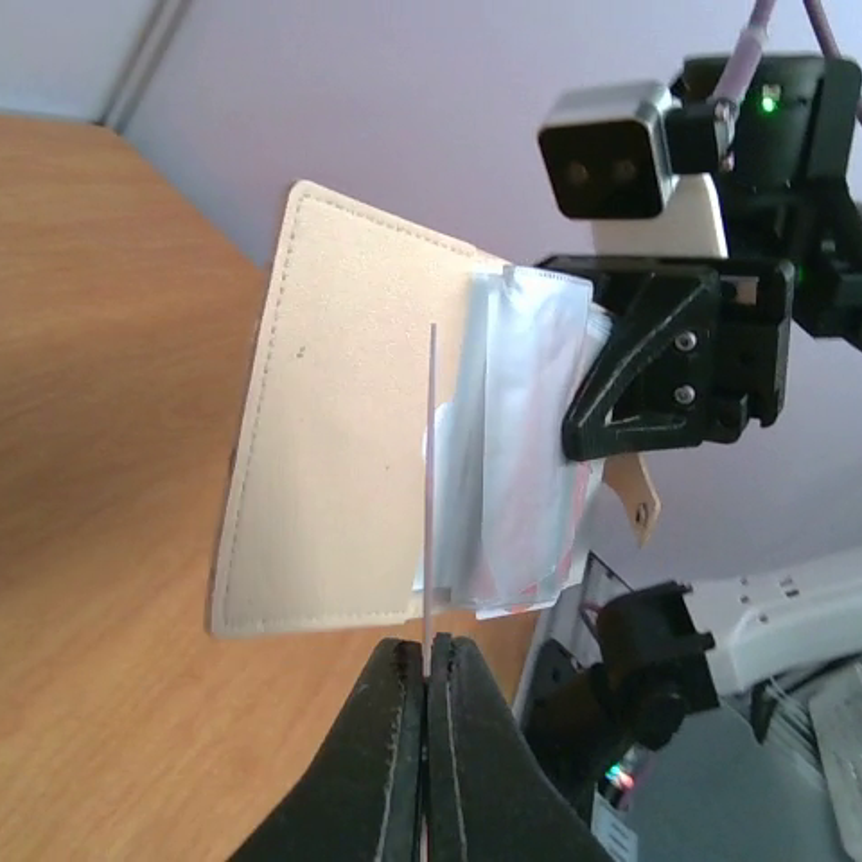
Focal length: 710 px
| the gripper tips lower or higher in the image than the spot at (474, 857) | higher |
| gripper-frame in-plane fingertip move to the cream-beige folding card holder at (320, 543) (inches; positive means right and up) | [-1, -1] |
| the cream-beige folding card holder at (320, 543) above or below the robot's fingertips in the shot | above |
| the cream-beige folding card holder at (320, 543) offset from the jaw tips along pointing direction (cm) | 7 |
